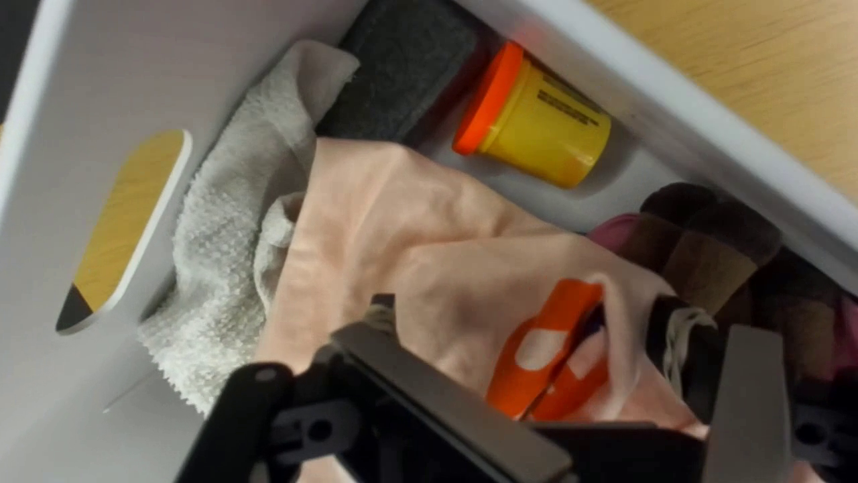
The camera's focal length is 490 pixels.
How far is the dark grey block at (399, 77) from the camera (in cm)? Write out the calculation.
Real size ≈ 5.5 cm
Edge pixels: (342, 38), (449, 111)
Size in the image = √((449 - 342)² + (111 - 38)²) = 130 px
Depth = focal length · real size / size in the image = 490 · 5.5 / 130 = 20.7 cm
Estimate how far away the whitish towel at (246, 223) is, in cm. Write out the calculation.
Real size ≈ 4.5 cm
Edge pixels: (183, 200), (290, 239)
Size in the image = √((290 - 183)² + (239 - 200)²) = 114 px
Depth = focal length · real size / size in the image = 490 · 4.5 / 114 = 19.3 cm
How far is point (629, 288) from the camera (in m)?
0.15
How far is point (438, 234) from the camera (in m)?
0.19
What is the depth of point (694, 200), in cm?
20.6
